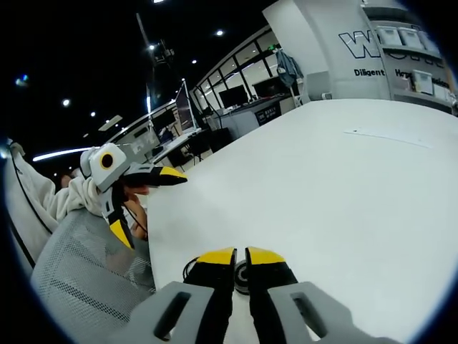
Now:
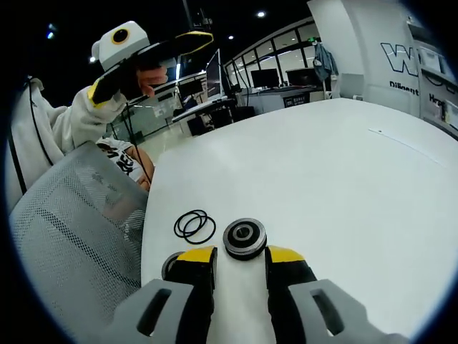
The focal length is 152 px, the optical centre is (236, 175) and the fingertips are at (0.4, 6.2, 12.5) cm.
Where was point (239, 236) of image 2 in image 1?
[243, 277]
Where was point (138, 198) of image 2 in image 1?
[136, 244]
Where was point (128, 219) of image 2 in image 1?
[131, 267]
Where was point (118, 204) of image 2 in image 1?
[118, 253]
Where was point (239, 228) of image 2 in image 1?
[242, 271]
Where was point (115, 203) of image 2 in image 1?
[115, 253]
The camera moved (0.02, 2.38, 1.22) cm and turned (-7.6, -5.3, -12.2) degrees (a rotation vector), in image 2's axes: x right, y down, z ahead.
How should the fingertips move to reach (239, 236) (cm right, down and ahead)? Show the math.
Same point in image 1: (243, 277)
Lens distortion: too large to triangulate
Depth by eye ≈ 13.4 cm
Right of the camera ≈ 0.3 cm
Down from the camera ≈ 5.7 cm
From the fingertips = (right, down, depth) - fingertips = (0.3, 5.7, 13.4) - (0.4, 6.2, 12.5) = (-0.1, -0.5, 0.9) cm
Between the fingers? maybe
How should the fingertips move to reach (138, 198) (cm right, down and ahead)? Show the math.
Same point in image 1: (136, 244)
Lens distortion: too large to triangulate
Depth by eye ≈ 27.0 cm
Right of the camera ≈ -20.7 cm
Down from the camera ≈ 4.7 cm
From the fingertips = (right, down, depth) - fingertips = (-20.7, 4.7, 27.0) - (0.4, 6.2, 12.5) = (-21.1, -1.5, 14.5) cm
Between the fingers? no
